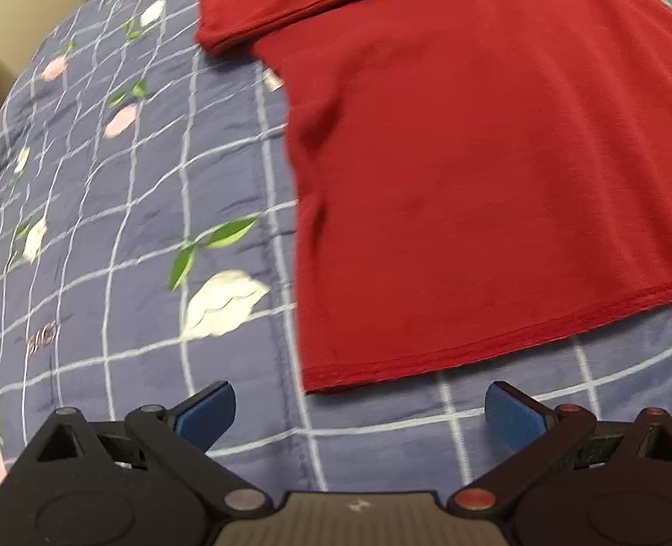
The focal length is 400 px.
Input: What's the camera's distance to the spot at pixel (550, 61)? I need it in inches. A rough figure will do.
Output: 9 inches.
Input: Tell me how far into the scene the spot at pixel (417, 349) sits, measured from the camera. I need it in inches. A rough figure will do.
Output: 7 inches.
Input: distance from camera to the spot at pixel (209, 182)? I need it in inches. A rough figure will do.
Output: 11 inches.
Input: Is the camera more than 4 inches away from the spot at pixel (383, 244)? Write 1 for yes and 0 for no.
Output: 1
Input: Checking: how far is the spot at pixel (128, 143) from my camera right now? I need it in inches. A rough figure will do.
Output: 14 inches.
